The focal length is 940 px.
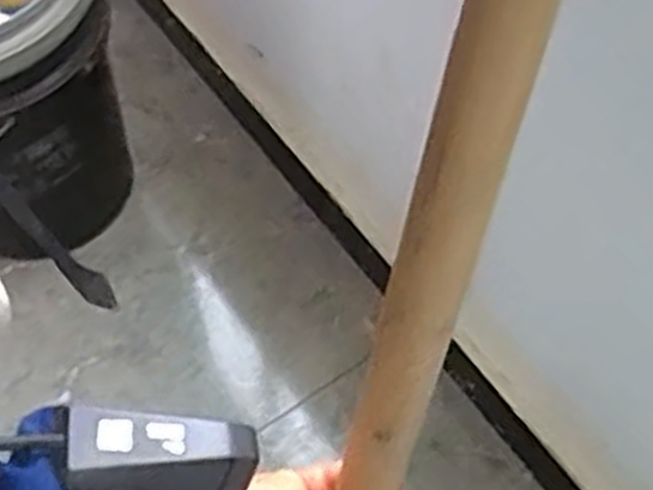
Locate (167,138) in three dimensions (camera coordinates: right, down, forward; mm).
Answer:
(-239, -160, 1422)

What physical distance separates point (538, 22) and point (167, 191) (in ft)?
3.804

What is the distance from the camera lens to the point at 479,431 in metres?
1.168

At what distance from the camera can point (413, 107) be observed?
91.4 centimetres

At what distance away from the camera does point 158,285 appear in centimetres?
129.3

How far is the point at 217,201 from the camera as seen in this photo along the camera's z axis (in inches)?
53.86

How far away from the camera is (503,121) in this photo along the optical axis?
0.285 metres

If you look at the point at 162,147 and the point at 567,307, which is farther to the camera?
the point at 162,147

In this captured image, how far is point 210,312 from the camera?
126.2 cm

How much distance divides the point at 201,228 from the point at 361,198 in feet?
0.929

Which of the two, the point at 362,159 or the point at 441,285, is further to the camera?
the point at 362,159

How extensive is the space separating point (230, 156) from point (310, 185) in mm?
162

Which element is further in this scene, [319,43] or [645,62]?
[319,43]

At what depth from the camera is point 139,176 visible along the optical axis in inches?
54.89

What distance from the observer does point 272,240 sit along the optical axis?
1.312 m

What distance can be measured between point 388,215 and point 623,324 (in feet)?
1.174

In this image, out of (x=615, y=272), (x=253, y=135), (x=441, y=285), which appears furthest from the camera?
(x=253, y=135)

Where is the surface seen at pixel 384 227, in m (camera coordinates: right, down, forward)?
(0.070, -0.022, 1.149)

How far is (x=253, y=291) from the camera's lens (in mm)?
1268

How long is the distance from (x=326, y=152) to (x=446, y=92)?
0.912 metres

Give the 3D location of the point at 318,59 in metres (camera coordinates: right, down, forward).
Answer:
(-0.009, -0.210, 1.066)

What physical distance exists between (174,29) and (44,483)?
1.203 metres

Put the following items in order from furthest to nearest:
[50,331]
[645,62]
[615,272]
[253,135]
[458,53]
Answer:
[253,135] > [50,331] > [615,272] > [645,62] > [458,53]
